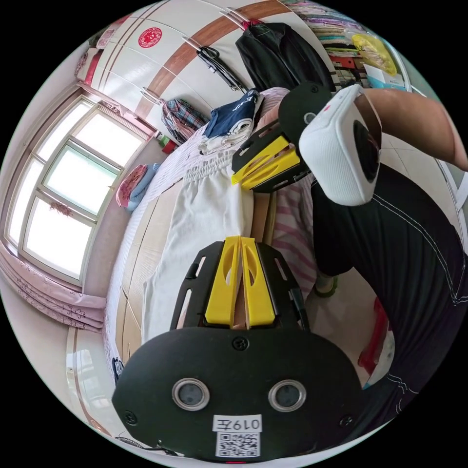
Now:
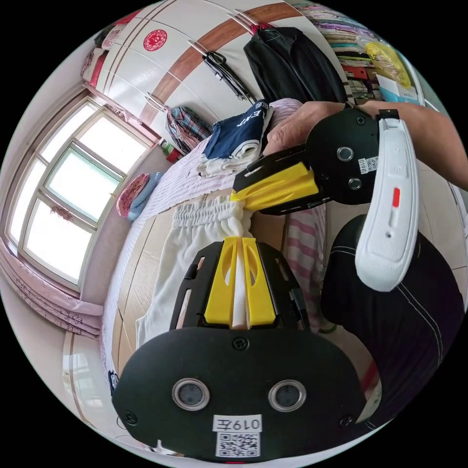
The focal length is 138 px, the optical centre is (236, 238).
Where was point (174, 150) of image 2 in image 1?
[169, 142]
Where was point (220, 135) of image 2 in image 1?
[218, 119]
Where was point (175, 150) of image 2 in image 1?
[171, 142]
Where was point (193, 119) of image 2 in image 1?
[189, 110]
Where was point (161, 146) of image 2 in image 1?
[157, 138]
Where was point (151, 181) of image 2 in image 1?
[149, 171]
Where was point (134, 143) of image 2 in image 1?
[129, 137]
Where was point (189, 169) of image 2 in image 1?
[188, 153]
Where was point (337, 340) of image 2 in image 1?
[338, 304]
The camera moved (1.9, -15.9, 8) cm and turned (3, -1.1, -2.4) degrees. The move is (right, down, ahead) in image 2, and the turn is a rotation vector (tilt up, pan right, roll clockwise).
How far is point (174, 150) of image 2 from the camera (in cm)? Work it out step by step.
Match in image 1: (169, 142)
Lens distortion: too large to triangulate
Depth by eye ≈ 258.0 cm
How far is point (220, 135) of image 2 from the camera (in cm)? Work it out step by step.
Match in image 1: (218, 119)
Lens distortion: too large to triangulate
Depth by eye ≈ 66.5 cm
